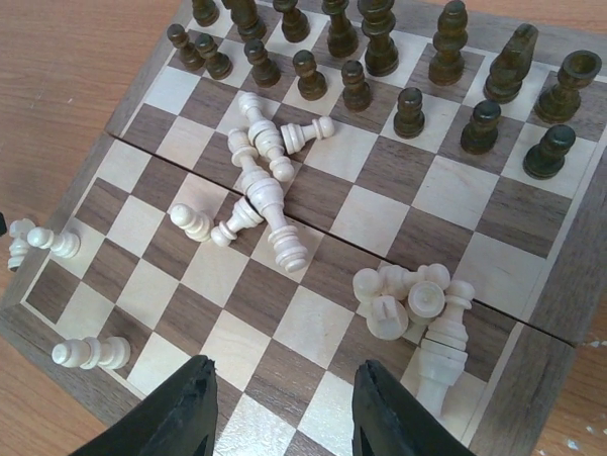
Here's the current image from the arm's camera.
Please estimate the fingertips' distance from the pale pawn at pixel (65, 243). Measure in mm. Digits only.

195

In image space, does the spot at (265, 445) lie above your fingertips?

no

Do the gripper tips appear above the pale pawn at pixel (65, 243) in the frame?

no

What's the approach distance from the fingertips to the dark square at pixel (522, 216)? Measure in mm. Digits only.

92

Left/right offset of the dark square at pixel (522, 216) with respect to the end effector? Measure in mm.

104 to the right

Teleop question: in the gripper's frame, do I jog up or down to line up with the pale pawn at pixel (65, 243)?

down

